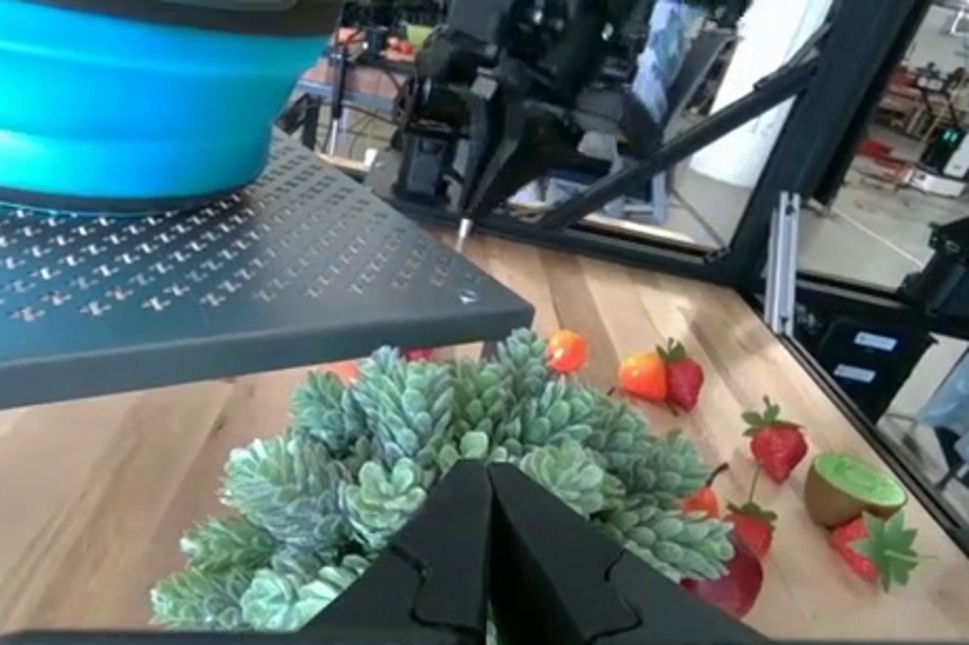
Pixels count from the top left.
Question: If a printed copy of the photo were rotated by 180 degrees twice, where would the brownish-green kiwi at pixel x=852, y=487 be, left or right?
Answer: right

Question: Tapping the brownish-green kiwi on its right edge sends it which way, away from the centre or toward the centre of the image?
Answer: toward the centre

